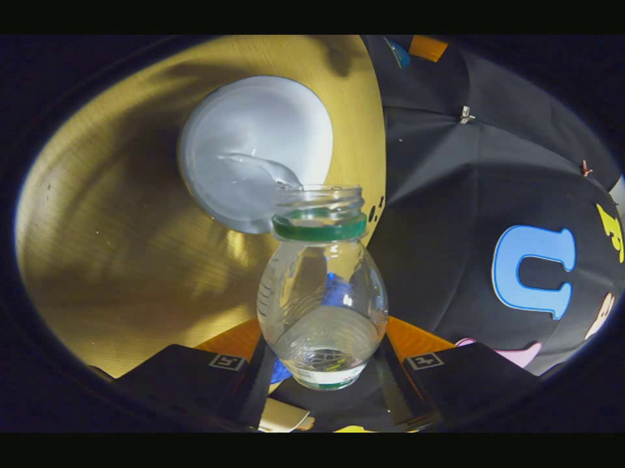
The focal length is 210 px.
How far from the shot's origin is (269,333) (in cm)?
8.9

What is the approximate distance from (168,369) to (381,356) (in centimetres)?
10.1

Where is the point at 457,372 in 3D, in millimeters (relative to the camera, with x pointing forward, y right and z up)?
(50, 56, -58)

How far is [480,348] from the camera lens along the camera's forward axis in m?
0.061

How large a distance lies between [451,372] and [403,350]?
30 millimetres

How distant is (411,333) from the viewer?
0.096m

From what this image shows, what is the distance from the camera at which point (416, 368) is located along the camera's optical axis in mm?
61

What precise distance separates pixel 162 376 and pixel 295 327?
6.4 cm

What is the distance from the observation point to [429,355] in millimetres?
68

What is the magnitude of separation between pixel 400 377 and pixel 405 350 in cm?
2.1

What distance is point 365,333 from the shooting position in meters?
0.083

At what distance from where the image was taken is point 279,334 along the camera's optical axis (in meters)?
0.084

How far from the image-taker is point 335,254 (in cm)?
8.0

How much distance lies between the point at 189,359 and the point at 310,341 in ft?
0.181

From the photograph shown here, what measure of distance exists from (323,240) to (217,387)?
0.073 m

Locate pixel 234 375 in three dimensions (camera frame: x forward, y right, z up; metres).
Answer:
(0.059, -0.030, -0.059)

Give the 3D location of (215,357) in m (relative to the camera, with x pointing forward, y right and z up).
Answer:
(0.070, -0.042, -0.058)

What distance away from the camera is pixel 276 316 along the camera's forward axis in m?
0.084
